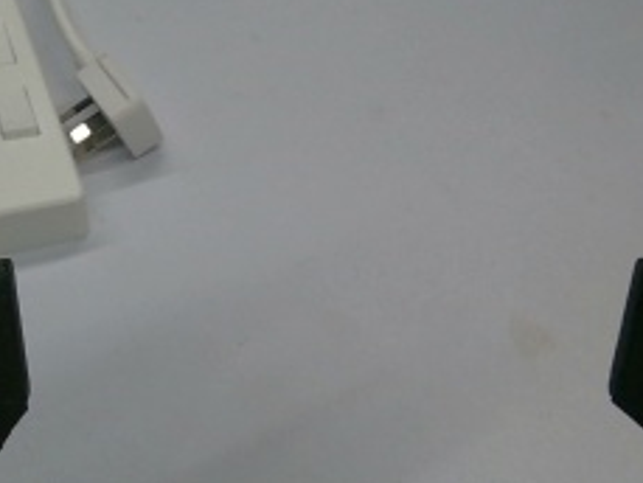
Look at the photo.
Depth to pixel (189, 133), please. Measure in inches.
11.5 in
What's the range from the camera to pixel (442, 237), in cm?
29.6 cm
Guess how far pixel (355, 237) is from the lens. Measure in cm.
28.2 cm
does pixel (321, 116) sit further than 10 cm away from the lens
yep
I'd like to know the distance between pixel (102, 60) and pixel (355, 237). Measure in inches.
5.3 in
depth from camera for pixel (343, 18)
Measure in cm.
38.5 cm
